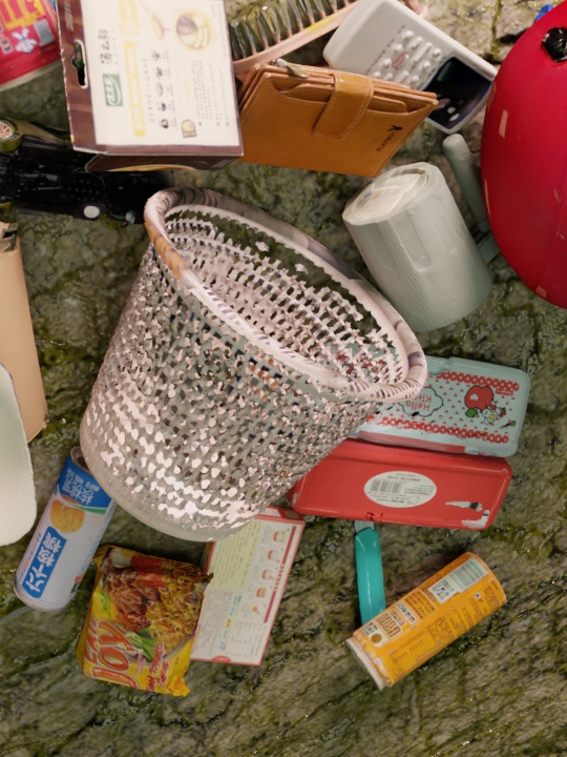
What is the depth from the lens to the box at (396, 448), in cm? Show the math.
Edges: (288, 493), (507, 491)
Physical span across the view ≈ 19.0 cm
Span in pixels = √((507 - 288)² + (493 - 491)²) = 219 px
Focal length ≈ 960 px
Distance from the camera = focal length × physical span / span in pixels = 960 × 19.0 / 219 = 83.3 cm
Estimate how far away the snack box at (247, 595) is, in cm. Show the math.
Edges: (267, 507), (218, 662)
Physical span across the view ≈ 14.6 cm
Span in pixels = √((267 - 218)² + (662 - 507)²) = 163 px
Distance from the camera = focal length × physical span / span in pixels = 960 × 14.6 / 163 = 86.0 cm
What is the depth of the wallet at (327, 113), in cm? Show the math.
Edges: (242, 85), (435, 109)
Physical span across the view ≈ 13.7 cm
Span in pixels = √((435 - 242)² + (109 - 85)²) = 194 px
Distance from the camera = focal length × physical span / span in pixels = 960 × 13.7 / 194 = 67.8 cm
